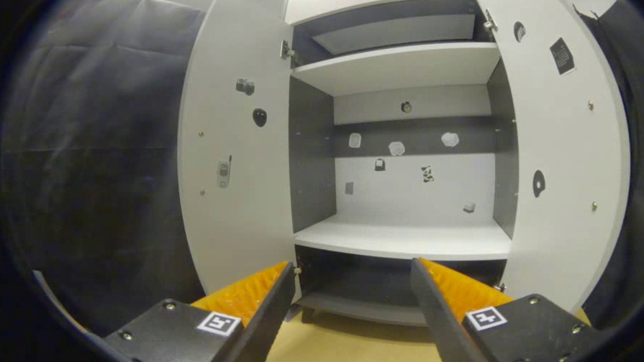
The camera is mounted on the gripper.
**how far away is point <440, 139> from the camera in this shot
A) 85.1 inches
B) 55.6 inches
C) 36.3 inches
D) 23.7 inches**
D

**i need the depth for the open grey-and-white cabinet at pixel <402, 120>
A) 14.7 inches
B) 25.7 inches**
B

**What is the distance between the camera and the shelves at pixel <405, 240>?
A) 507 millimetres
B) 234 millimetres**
A

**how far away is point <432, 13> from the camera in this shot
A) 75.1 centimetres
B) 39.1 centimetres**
B

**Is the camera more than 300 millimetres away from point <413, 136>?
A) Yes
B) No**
A

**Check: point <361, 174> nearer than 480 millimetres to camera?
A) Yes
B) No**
B

